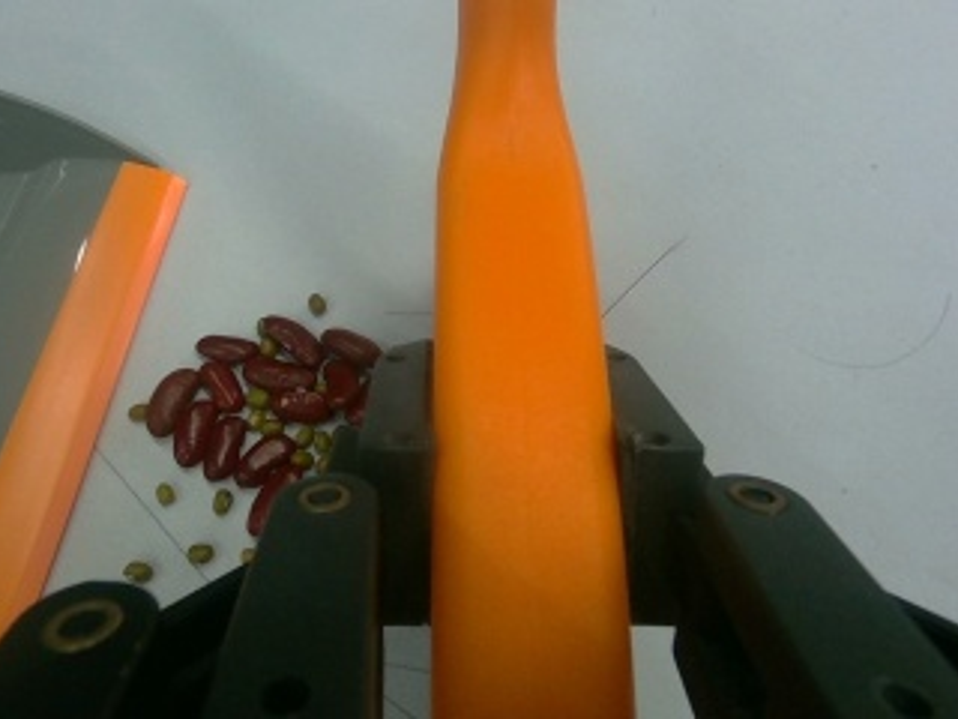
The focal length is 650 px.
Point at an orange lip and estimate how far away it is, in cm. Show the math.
Location: (46, 450)
Endpoints: (8, 436), (85, 468)
Span in the image = √((85 - 8)² + (468 - 436)²) = 83 px
Real span ≈ 1.8 cm
Distance = focal length × real span / span in the image = 650 × 1.8 / 83 = 14.1 cm
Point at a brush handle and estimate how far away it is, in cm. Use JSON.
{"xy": [522, 390], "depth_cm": 8.5}
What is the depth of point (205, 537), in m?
0.139
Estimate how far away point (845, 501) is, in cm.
14.4
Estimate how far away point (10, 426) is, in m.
0.149
